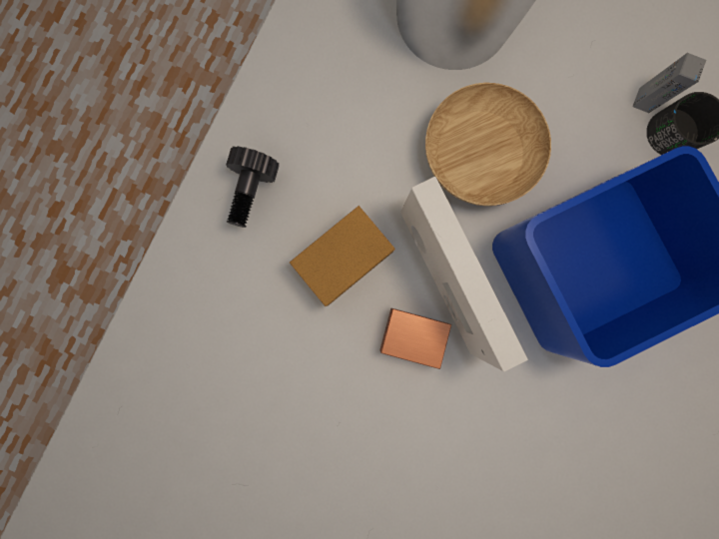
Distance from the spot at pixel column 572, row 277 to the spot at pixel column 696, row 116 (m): 0.209 metres
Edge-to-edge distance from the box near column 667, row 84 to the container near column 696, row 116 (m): 0.005 metres
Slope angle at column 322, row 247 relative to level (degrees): 0 deg
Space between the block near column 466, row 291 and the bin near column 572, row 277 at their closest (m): 0.046 metres
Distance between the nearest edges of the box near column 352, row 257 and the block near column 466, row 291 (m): 0.026 metres
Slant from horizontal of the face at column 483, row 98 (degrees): 52 deg
